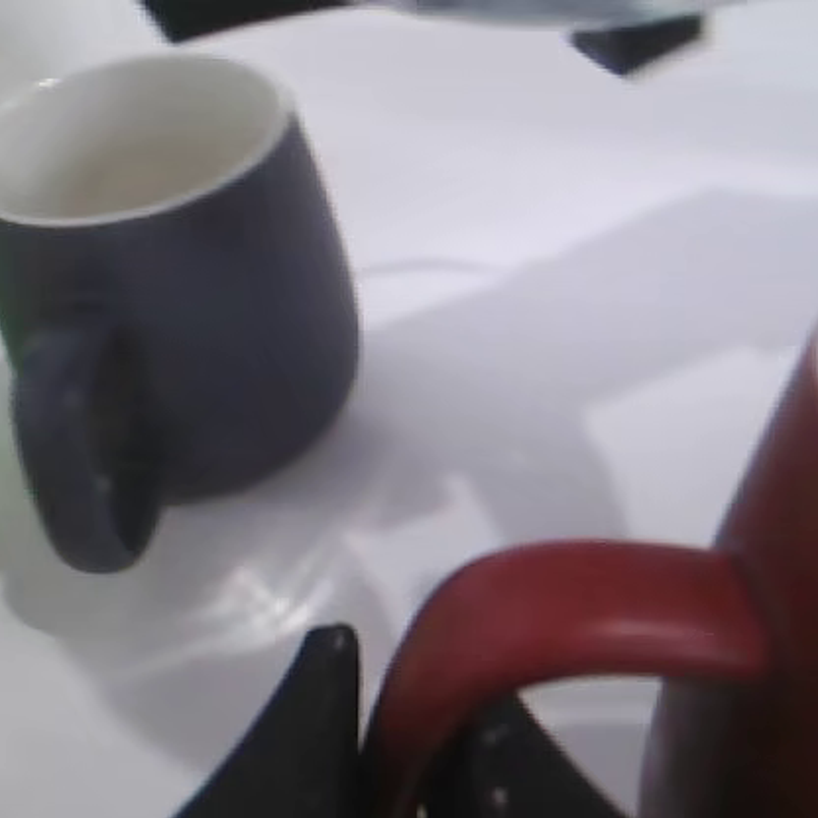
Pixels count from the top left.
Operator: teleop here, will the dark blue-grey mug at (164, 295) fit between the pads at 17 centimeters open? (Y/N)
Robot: Y
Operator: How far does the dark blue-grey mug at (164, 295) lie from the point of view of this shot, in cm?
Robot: 19.9 centimeters
